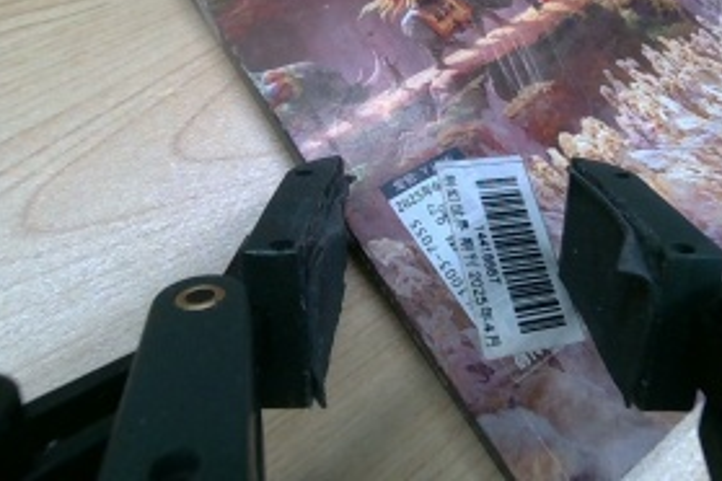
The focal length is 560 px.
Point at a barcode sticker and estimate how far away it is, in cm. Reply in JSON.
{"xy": [516, 254], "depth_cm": 9.8}
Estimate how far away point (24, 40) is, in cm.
12.1
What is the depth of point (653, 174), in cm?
11.7
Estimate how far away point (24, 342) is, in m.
0.09
